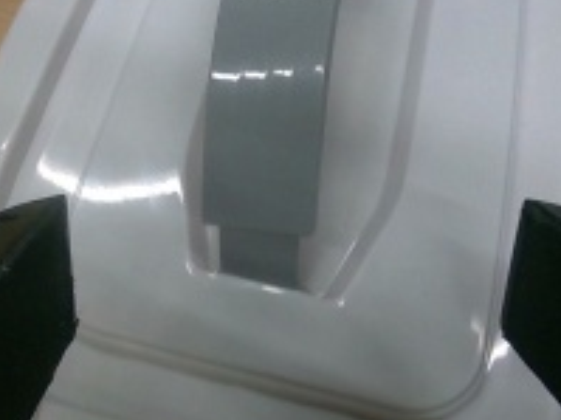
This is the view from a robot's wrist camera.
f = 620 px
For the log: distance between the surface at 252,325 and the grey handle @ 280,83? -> 0.056 m
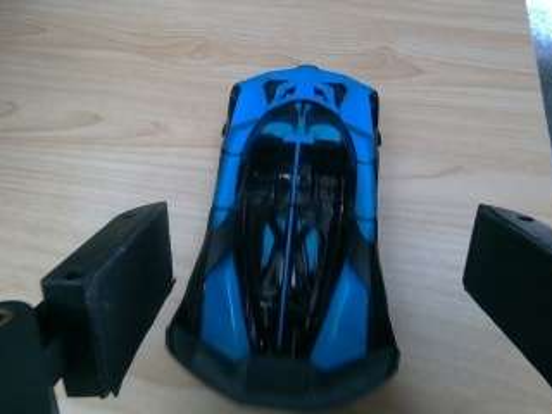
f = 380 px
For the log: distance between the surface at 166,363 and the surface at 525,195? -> 0.166 m
